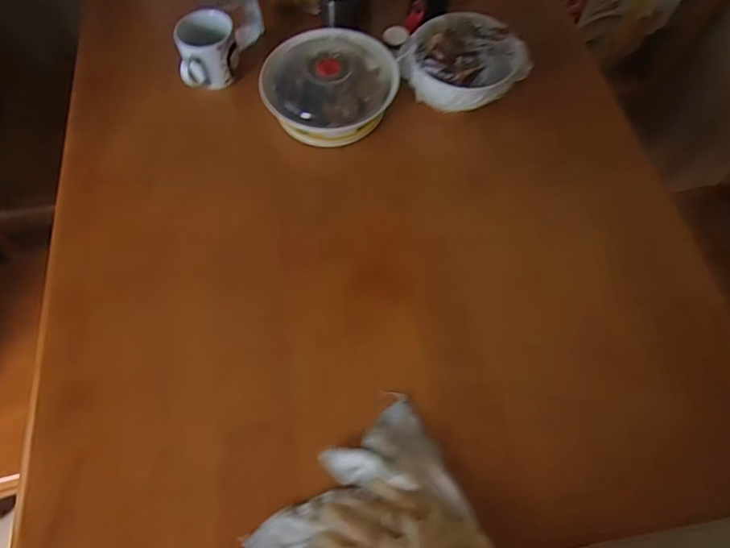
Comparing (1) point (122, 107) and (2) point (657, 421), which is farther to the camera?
(1) point (122, 107)

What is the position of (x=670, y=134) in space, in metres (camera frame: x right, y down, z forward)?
(0.813, -0.371, 1.258)

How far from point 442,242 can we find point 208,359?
326 mm

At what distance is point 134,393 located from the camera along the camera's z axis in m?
0.520

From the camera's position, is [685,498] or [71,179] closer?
[685,498]

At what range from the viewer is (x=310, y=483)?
49.4 cm

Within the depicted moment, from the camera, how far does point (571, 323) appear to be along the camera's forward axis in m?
0.564

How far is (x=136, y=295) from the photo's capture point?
559 mm

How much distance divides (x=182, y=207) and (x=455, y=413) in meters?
0.439

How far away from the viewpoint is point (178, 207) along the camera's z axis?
638mm

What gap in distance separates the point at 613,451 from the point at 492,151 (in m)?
0.409

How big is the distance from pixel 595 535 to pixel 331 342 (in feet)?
1.109

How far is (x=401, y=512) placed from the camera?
0.459 meters

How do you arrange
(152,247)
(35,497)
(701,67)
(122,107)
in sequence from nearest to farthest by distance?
(35,497)
(152,247)
(122,107)
(701,67)

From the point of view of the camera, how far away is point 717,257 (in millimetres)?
1127

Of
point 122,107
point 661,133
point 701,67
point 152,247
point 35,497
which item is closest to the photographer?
point 35,497

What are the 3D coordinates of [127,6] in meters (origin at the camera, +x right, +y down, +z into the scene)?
(-0.399, -0.449, 0.796)

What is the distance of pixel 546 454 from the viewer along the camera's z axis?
1.666 feet

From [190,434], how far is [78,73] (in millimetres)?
588

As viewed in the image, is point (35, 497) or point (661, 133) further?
point (661, 133)

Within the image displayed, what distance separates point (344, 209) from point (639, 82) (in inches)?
42.24

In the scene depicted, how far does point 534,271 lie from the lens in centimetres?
60.0

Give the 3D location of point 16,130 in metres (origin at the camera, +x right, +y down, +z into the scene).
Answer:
(-0.855, -0.353, 1.162)
